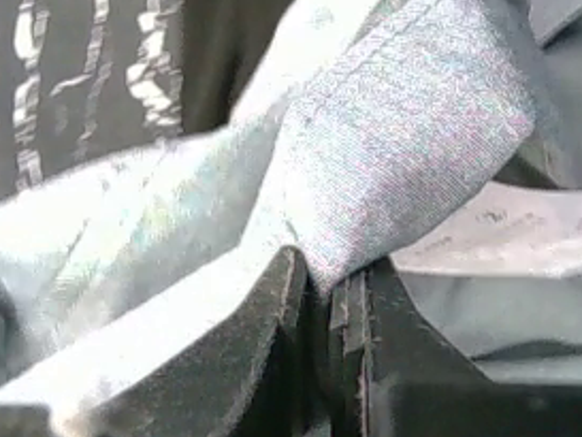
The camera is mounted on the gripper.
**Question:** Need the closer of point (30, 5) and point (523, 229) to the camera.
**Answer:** Point (523, 229), I think.

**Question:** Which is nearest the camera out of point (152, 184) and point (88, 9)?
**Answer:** Closer: point (152, 184)

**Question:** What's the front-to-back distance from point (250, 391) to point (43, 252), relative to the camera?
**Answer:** Looks like 144 mm.

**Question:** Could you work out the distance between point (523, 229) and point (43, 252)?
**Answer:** Somewhere around 122 mm.

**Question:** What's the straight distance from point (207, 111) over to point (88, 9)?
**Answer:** I get 113 mm.

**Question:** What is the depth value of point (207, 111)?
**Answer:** Looks like 407 mm.

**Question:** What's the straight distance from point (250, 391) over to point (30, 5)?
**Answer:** 463 mm or so.

